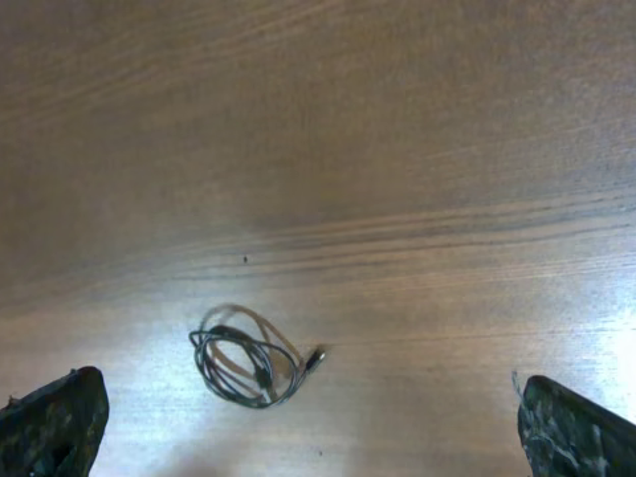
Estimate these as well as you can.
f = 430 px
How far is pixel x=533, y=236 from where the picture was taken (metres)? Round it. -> Estimated at 0.29 metres.
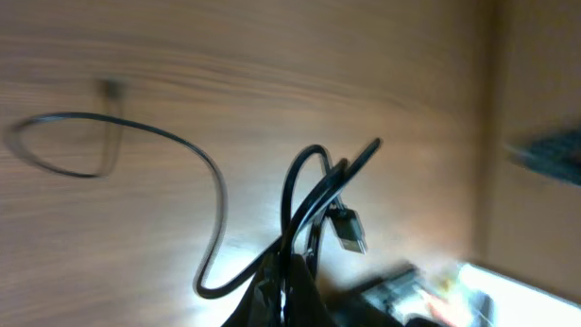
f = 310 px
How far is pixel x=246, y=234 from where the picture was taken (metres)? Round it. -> Estimated at 0.39 metres.
